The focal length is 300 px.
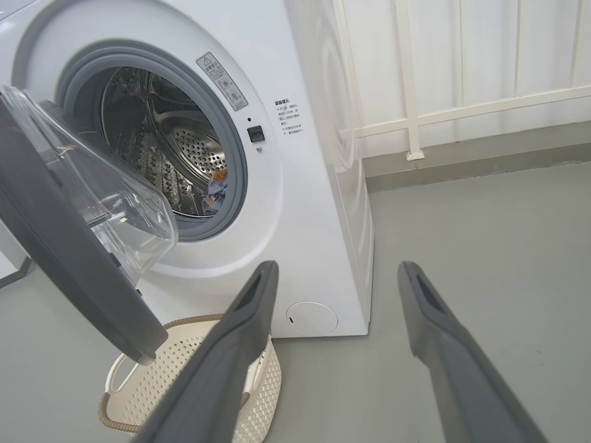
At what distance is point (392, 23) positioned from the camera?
0.852m

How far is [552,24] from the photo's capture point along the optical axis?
767 millimetres

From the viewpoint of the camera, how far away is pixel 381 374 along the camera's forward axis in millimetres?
505

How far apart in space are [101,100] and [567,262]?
93.2 cm

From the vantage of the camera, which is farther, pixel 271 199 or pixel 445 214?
pixel 445 214

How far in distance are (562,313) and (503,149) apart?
24.20 inches

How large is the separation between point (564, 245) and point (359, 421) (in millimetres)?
577

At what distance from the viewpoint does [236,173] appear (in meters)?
0.472

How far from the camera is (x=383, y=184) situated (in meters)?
1.028

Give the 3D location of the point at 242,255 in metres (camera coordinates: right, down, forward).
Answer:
(-0.093, 0.061, 0.558)

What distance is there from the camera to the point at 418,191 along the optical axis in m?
1.007

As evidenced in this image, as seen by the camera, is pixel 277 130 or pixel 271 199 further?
pixel 271 199

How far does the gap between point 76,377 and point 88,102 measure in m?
0.662

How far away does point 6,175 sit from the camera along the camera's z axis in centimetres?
21.5

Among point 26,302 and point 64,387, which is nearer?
point 64,387

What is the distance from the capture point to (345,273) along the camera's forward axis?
1.630 feet

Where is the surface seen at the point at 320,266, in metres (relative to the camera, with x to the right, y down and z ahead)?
(0.043, 0.076, 0.503)
